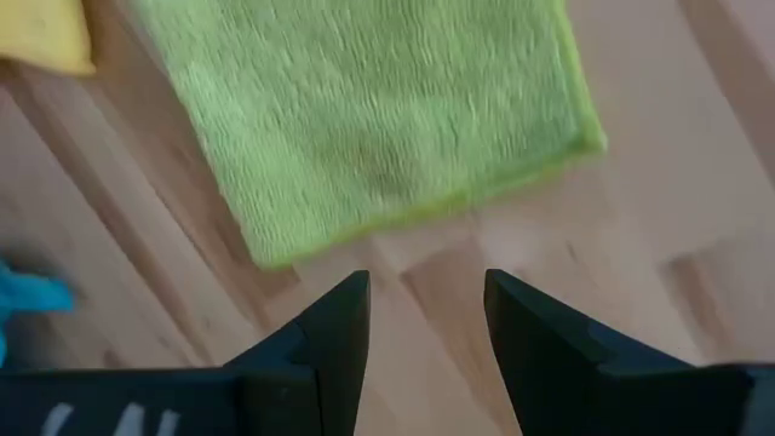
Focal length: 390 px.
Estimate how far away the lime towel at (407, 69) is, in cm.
16.0
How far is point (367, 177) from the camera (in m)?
0.166
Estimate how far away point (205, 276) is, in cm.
20.3
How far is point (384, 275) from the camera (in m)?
0.177
